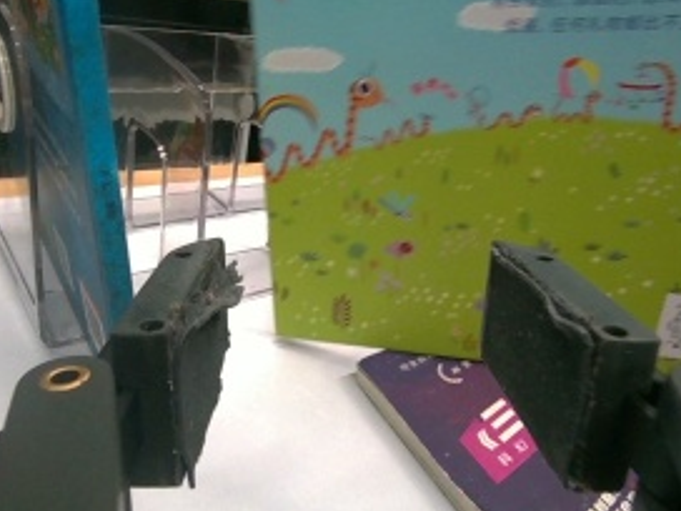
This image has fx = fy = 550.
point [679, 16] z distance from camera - 188 millimetres.
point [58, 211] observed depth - 203 millimetres.
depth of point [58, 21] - 130 millimetres.
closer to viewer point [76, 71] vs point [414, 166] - Point [76, 71].
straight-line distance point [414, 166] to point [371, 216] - 29 millimetres.
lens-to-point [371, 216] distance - 243 millimetres.
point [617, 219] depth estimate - 220 millimetres.
